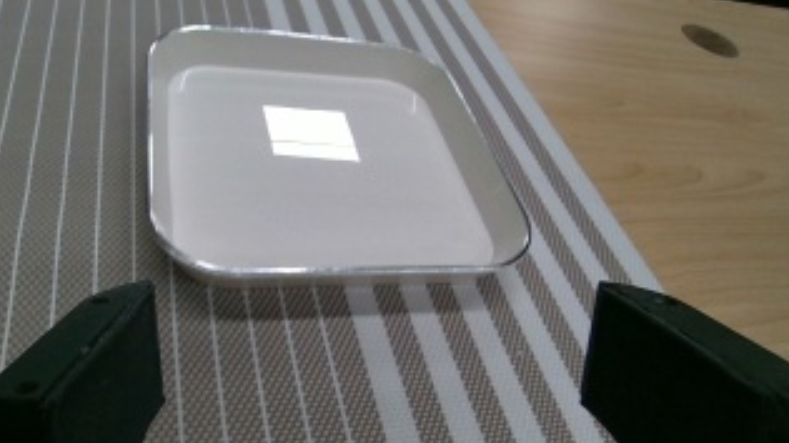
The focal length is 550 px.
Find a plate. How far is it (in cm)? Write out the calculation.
Position in the image: (321, 156)
Edge pixels: (149, 156), (492, 156)
Apparent size = 492 - 149 = 343 px
True size: about 15.2 cm
Depth = focal length * true size / apparent size = 550 * 15.2 / 343 = 24.4 cm
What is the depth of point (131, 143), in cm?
22.9
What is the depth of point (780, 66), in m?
0.436
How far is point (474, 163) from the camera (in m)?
0.256
